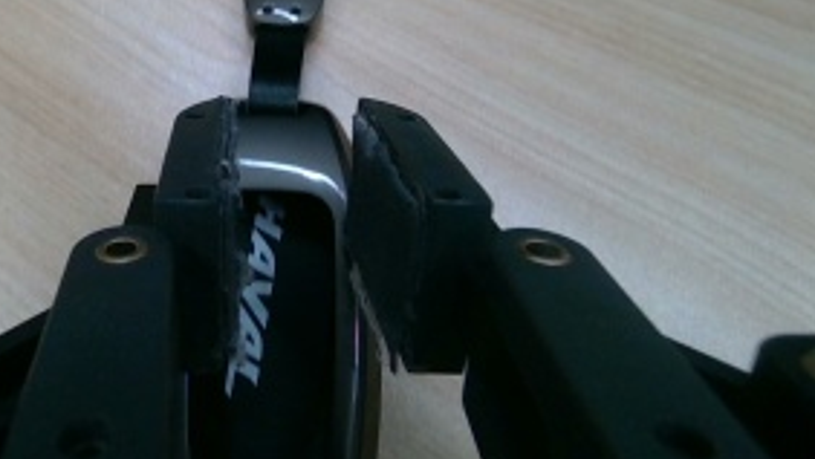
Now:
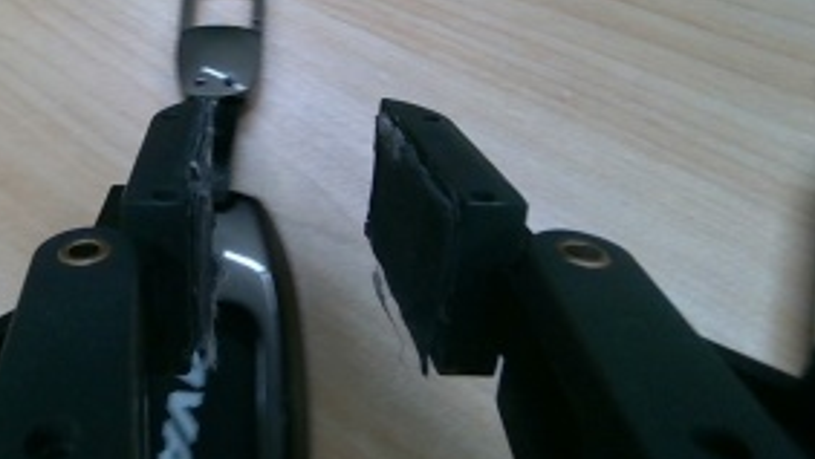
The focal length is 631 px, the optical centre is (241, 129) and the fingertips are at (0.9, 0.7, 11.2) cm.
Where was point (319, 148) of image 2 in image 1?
[375, 76]
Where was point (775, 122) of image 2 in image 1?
out of view
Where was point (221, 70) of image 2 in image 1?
[284, 4]
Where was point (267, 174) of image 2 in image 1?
[332, 93]
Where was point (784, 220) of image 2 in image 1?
out of view
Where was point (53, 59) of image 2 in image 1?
out of view
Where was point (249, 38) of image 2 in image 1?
out of view
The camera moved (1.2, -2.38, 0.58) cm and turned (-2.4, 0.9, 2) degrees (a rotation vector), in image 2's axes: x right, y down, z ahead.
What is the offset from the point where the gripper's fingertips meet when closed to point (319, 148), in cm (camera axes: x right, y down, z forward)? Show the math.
Match in image 1: (375, 76)
Lens distortion: small
With the camera's turn undone = (375, 76) rotated by (2.4, -0.9, -2) degrees = (363, 45)
Shift in y = 45 − 148 = -103 px
Pixels from centre = 45 − 129 = -84 px
Depth = (focal length × move down − pixels from centre × move ahead) ÷ shift = (631 × (-2.38) − (-84) × 0.58) ÷ (-103) = (-1501.78 − (-48.72)) ÷ (-103) = -1453.06 ÷ (-103) = 14.1 cm
Right of the camera = (x − centre x) × depth ÷ focal length = (319 − 241) × 14.1 ÷ 631 = 1.7 cm
Down from the camera = (y − centre y) × depth ÷ focal length = (148 − 129) × 14.1 ÷ 631 = 0.4 cm
Offset = (right, down, depth) − fingertips = (1.7, 0.4, 14.1) − (0.9, 0.7, 11.2) = (0.8, -0.3, 2.9) cm
Between the fingers? no
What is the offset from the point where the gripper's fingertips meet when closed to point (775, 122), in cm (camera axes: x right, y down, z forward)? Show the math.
Match in image 1: out of view, so can't triangulate
Depth ≈ 14.2 cm
Right of the camera ≈ 12.2 cm
Down from the camera ≈ -0.2 cm
Offset = (right, down, depth) − fingertips = (12.2, -0.2, 14.2) − (0.9, 0.7, 11.2) = (11.3, -0.9, 3.0) cm
Between the fingers? no
